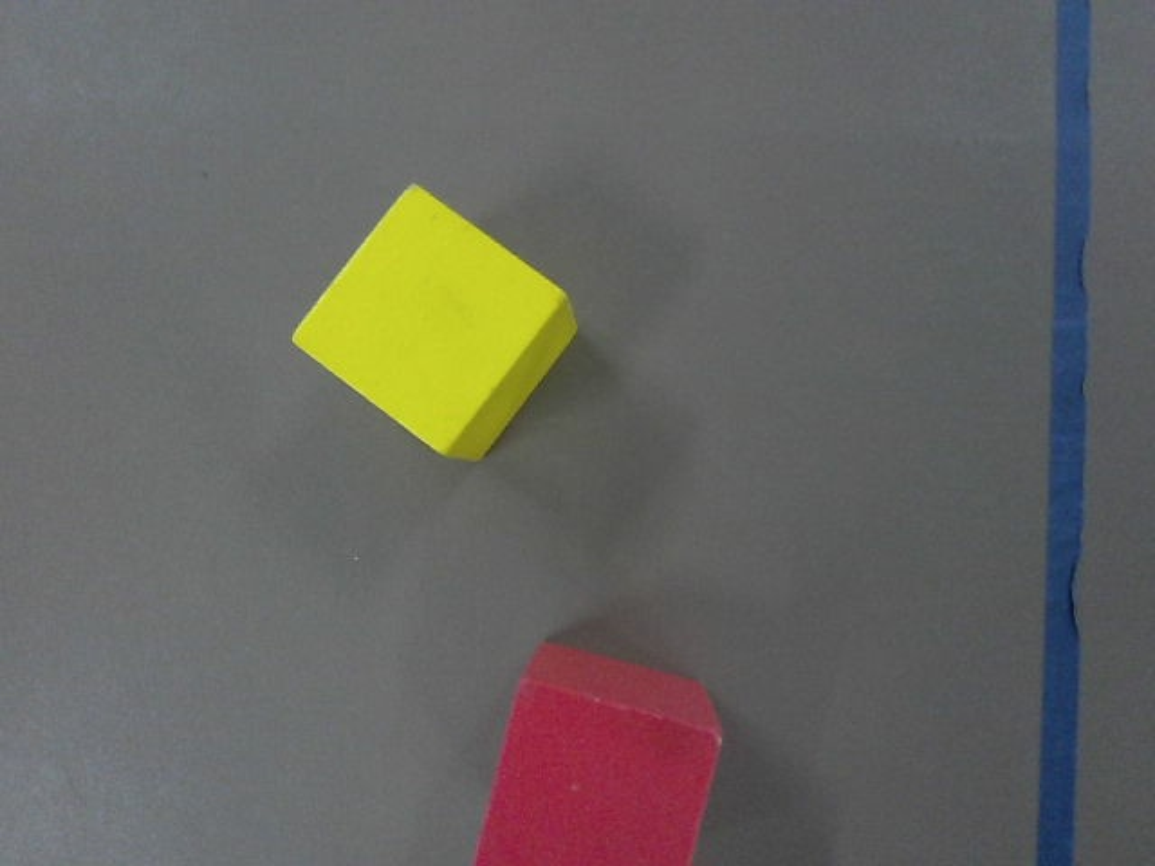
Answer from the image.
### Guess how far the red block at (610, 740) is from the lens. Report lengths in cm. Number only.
20.0

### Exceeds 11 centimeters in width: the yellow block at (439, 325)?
no

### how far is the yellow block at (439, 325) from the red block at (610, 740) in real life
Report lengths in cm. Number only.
11.0

